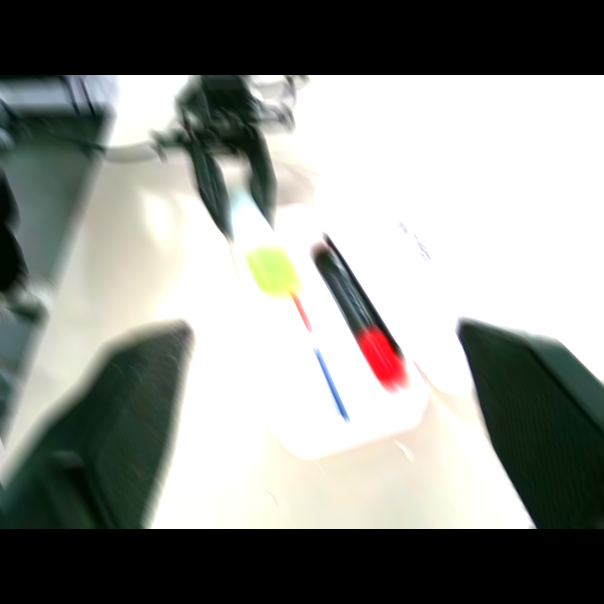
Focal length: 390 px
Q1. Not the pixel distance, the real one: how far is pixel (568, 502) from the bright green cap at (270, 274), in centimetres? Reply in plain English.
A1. approx 21.3 centimeters

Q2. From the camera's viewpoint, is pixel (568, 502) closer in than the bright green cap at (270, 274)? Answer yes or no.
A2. yes

